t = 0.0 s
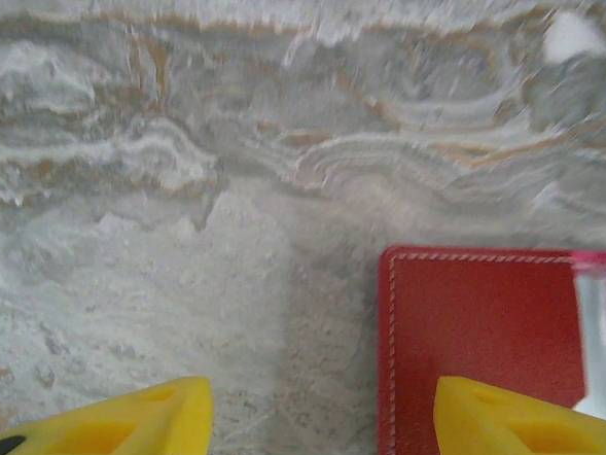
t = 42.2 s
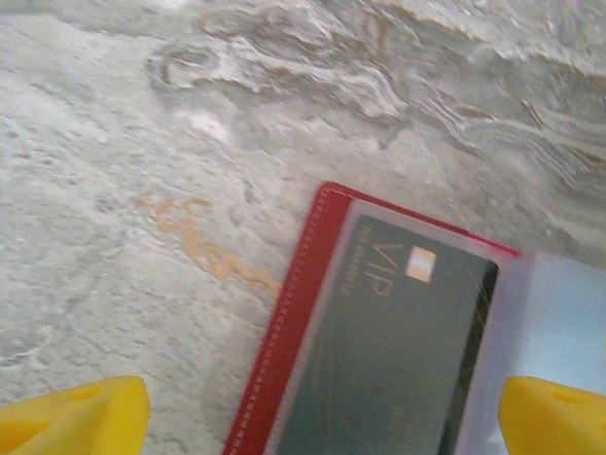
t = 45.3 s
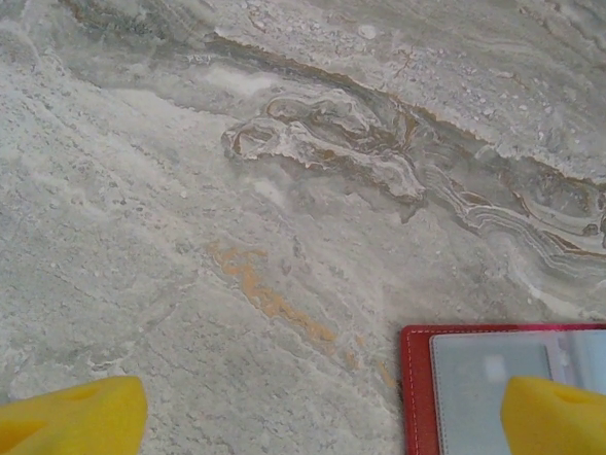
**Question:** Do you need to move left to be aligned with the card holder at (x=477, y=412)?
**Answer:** no

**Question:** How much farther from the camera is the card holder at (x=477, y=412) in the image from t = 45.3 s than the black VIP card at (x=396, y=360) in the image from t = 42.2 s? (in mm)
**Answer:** 44 mm

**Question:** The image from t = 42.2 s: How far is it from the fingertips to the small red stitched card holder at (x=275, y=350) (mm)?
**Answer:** 44 mm

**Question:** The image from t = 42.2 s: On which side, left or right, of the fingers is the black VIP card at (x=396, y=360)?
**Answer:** right

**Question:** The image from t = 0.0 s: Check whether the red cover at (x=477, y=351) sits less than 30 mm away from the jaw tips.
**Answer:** no

